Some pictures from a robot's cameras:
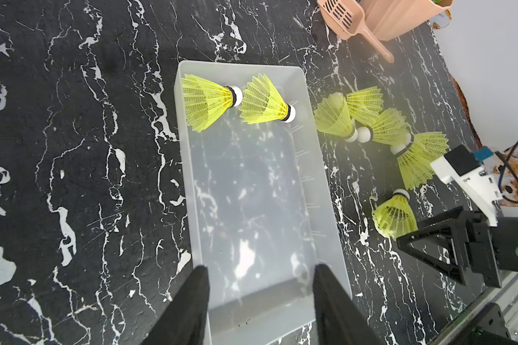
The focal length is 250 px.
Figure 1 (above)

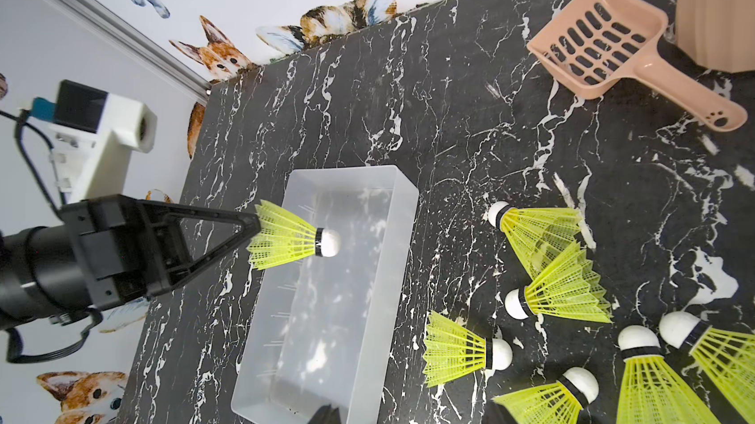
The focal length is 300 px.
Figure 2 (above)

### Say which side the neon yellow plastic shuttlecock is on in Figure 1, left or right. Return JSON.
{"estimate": "right"}

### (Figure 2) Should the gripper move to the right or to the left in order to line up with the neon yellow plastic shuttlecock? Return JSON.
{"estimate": "right"}

